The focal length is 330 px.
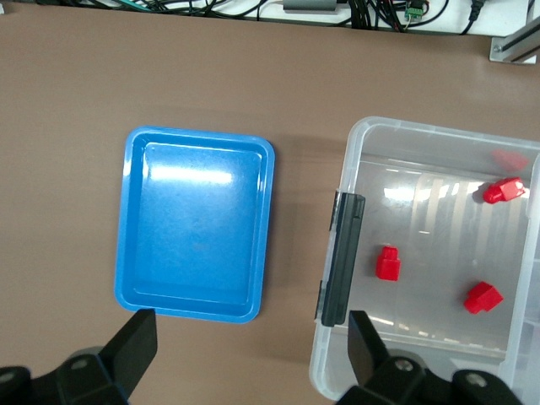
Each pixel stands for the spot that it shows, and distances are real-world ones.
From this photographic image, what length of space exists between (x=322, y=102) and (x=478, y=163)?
10.97 inches

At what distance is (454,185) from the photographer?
0.588 m

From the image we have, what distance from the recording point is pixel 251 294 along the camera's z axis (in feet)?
1.931

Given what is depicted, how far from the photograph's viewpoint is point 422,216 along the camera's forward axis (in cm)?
59.2

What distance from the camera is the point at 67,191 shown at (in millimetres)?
606

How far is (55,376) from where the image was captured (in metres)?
0.101

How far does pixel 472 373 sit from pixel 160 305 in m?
0.578

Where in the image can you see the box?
[363,143]

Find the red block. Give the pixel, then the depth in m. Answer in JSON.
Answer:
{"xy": [387, 264], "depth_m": 0.561}

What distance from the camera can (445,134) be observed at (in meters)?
0.418

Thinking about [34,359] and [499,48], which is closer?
[499,48]

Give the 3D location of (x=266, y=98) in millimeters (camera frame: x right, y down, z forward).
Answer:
(-12, -195, 592)

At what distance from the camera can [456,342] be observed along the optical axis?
23.71 inches

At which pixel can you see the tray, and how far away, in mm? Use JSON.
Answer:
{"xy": [198, 223], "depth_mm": 603}

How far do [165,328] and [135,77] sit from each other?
470 mm

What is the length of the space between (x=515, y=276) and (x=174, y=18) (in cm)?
78.2

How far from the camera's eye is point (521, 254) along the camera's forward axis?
1.945ft

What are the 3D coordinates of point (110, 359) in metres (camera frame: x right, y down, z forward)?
(-0.057, 0.054, 0.114)
